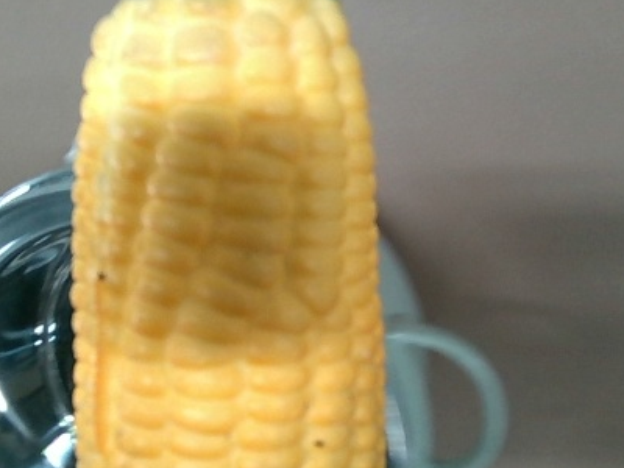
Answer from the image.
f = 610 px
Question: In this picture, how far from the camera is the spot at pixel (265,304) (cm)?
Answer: 8.7

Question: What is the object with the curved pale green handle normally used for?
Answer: Holding drinks

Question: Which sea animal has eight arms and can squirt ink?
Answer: An octopus

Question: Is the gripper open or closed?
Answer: I can't tell, because no gripper fingers are visible in the photo.

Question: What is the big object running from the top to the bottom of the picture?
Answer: A corn cob

